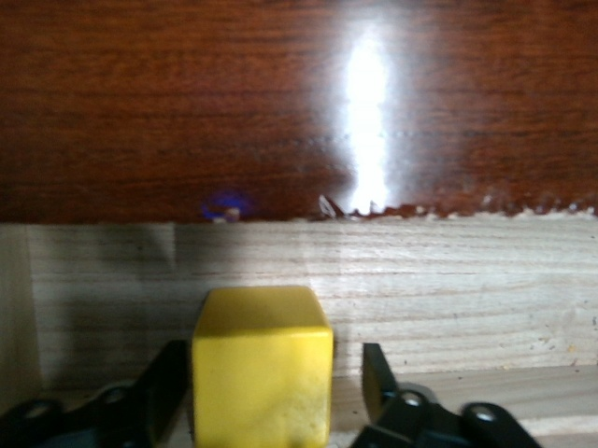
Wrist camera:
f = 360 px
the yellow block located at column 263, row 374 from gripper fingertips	38 mm
